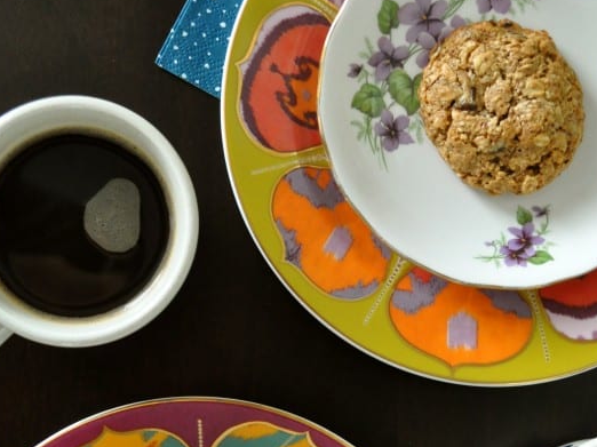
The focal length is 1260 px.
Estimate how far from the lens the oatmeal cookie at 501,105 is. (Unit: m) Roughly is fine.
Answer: 0.48 m
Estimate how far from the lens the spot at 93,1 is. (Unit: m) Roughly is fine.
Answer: 0.52 m
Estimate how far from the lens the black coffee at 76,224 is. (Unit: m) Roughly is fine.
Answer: 0.50 m
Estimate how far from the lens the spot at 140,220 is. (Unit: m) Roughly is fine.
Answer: 0.49 m
